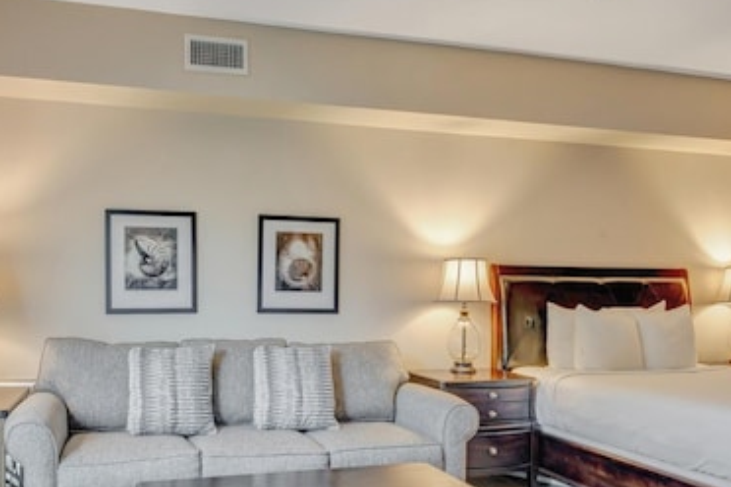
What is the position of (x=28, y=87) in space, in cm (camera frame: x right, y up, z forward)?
(-183, 85, 323)

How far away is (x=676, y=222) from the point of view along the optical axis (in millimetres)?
5213

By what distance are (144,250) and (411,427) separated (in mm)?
1836

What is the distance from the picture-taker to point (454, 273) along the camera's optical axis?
413cm

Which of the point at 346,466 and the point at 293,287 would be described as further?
the point at 293,287

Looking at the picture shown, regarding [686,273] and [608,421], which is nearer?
[608,421]

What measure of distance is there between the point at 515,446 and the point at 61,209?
3.05 meters

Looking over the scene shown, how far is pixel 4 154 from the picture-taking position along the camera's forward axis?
131 inches

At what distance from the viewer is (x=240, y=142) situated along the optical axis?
3.87 meters

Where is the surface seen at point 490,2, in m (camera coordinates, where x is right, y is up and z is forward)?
(0.61, 1.23, 3.47)

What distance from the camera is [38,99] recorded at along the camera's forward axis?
342 cm

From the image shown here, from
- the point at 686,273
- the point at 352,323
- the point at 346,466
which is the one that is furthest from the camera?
the point at 686,273

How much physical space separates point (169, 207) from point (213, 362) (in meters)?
1.01

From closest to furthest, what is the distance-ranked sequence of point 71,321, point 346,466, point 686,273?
1. point 346,466
2. point 71,321
3. point 686,273

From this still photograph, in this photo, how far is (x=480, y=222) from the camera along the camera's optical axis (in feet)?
14.9

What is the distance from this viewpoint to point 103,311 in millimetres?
3476

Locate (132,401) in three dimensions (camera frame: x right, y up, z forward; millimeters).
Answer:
(-1168, -792, 2944)

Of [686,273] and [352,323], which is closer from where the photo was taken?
[352,323]

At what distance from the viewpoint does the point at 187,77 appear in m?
3.41

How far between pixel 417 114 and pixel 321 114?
586 millimetres

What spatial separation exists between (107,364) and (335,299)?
5.00 ft

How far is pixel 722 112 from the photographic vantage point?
4.86 metres

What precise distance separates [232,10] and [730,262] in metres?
4.27
